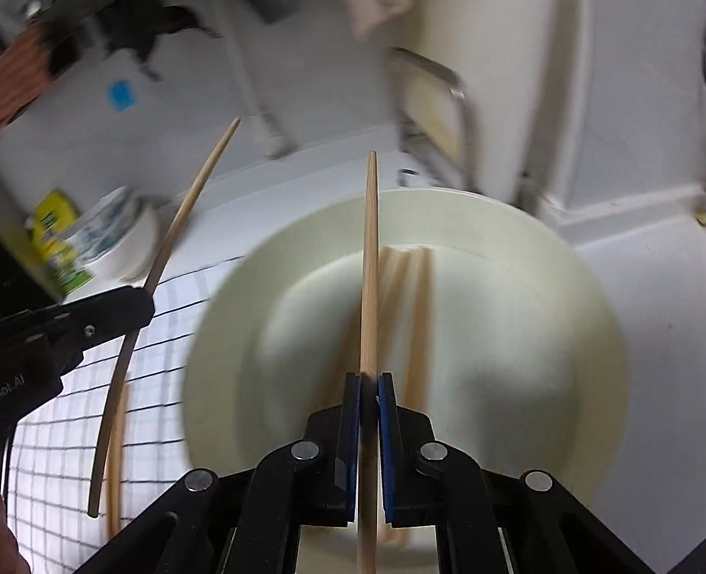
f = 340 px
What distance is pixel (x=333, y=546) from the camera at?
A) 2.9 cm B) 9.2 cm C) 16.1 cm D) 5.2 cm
C
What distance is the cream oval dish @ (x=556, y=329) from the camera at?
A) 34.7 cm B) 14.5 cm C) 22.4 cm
C
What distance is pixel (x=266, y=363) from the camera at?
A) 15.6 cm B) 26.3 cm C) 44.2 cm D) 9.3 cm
B
